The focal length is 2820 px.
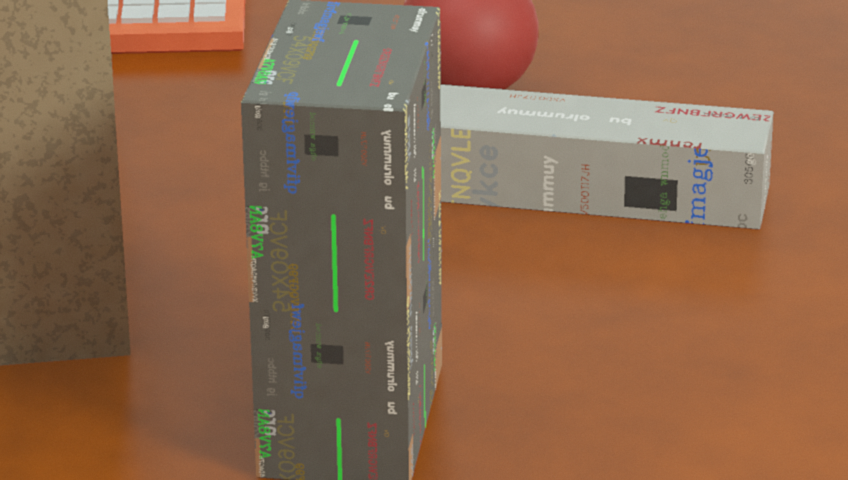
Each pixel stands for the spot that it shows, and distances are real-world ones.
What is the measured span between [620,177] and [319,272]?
10.61 inches

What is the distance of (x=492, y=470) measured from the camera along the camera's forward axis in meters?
1.12

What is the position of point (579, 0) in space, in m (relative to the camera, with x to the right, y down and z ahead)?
(0.085, -0.131, 1.539)

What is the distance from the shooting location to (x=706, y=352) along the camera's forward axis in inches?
47.34

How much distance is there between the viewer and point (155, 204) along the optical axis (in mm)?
1328

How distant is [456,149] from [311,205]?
0.26 metres

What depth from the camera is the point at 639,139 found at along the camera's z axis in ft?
4.25

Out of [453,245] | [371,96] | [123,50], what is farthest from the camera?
[123,50]

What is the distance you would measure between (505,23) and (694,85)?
0.11 meters

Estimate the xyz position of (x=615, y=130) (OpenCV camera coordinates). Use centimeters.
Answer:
(8.8, -5.1, 130.3)

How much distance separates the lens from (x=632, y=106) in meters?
1.32

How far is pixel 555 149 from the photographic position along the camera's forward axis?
1.30m

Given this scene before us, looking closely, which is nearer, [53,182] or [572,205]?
[53,182]

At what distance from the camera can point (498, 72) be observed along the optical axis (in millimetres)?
1400

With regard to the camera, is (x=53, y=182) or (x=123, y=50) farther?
(x=123, y=50)

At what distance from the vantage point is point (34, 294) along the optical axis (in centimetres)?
118.4

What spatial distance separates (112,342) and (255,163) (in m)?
0.18
